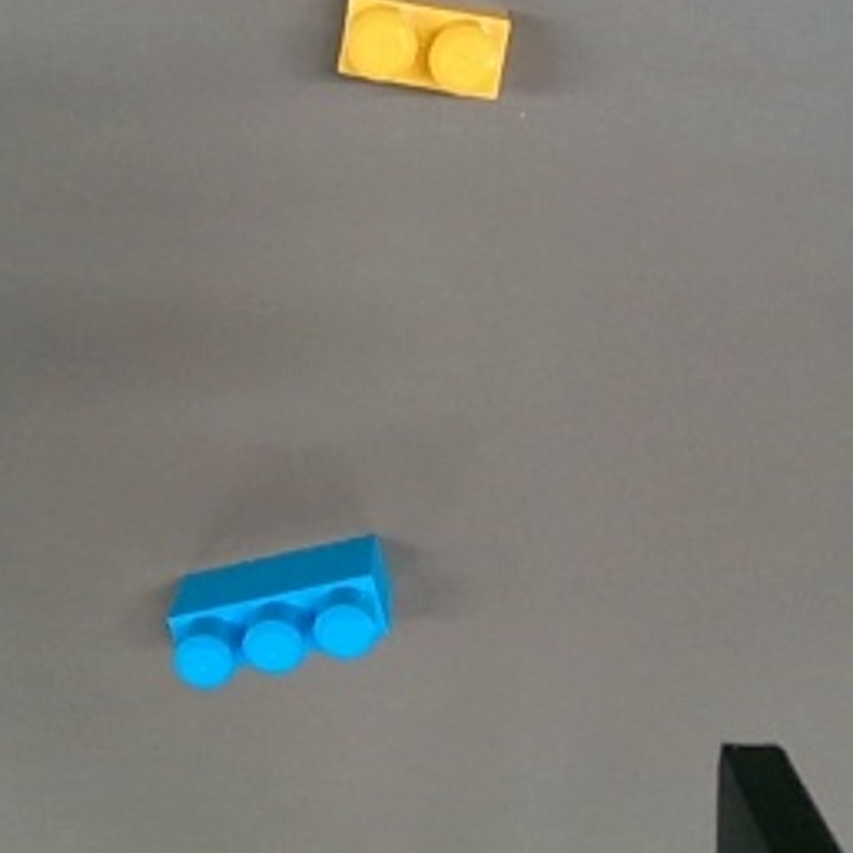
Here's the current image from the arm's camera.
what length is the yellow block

60mm

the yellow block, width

33mm

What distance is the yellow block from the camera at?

484mm

